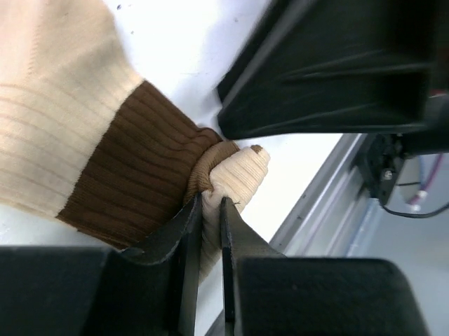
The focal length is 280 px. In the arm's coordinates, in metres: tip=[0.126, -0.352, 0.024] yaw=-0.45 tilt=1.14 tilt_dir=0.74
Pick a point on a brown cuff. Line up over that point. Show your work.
Brown cuff: at (131, 185)
Where the gripper would land: (212, 202)
Error right in the image ≈ -0.041 m
Error up in the image ≈ 0.008 m
Image right, in the arm's axes = (cos(yaw), sin(yaw)) = (cos(-0.45), sin(-0.45)) = (0.900, -0.435)
Image up, in the arm's axes = (-sin(yaw), cos(yaw)) = (0.435, 0.900)
Move = error right × image right + error up × image up = -0.041 × (0.900, -0.435) + 0.008 × (0.435, 0.900) = (-0.033, 0.025) m
New position = tip + move = (0.126, -0.352) + (-0.033, 0.025) = (0.093, -0.327) m
Distance to move = √((-0.033)² + 0.025²) = 0.041 m
Lined up before the move (within 0.02 m)? 0.041 ≥ 0.02, so no
